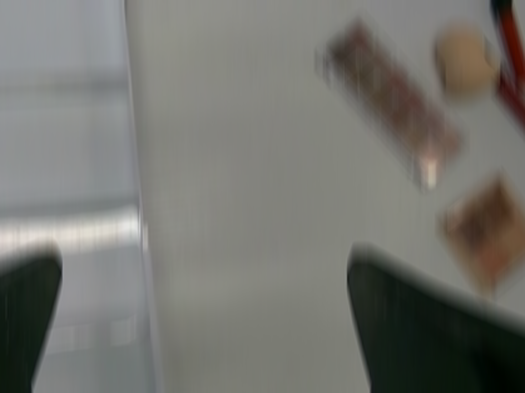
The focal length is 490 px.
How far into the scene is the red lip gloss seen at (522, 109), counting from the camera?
~40.6 centimeters.
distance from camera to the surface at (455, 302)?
~10.4 centimeters.
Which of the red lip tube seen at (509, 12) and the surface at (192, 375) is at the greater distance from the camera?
The red lip tube seen at (509, 12).
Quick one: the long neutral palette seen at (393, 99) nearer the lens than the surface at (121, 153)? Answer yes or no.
No.
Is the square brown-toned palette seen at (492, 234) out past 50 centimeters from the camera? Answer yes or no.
No.
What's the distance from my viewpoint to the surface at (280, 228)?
~34.6 centimeters.
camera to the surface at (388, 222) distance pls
~36.9 centimeters.
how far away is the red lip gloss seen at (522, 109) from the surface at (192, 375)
~32.6 centimeters.
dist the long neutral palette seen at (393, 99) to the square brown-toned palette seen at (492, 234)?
~12.8 centimeters.
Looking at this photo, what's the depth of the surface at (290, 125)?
~36.1 centimeters.
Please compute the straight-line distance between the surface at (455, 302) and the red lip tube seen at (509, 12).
~39.3 centimeters.
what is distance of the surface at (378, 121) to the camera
~37.8 centimeters.
